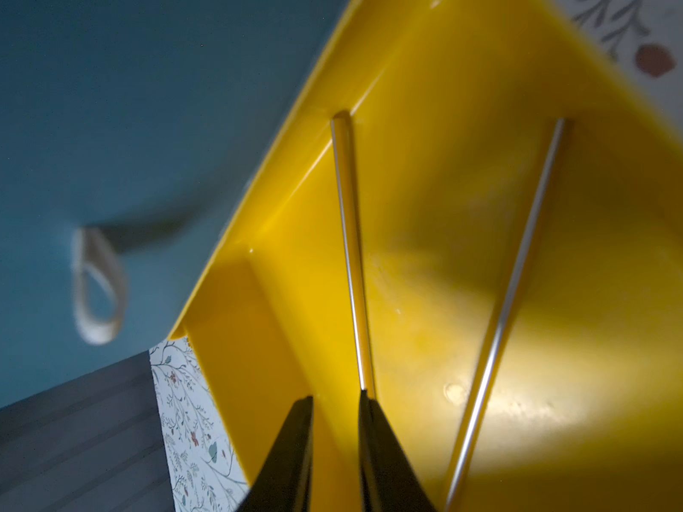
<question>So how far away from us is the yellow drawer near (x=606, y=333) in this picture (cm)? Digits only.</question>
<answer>9.5</answer>
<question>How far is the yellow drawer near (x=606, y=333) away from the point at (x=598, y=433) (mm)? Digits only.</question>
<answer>34</answer>
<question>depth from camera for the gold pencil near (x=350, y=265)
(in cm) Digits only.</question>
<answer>14.9</answer>
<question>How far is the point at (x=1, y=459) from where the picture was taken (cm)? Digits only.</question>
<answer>35.2</answer>
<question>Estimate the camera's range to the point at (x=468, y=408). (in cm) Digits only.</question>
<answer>12.6</answer>
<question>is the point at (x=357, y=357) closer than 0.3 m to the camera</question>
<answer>Yes</answer>
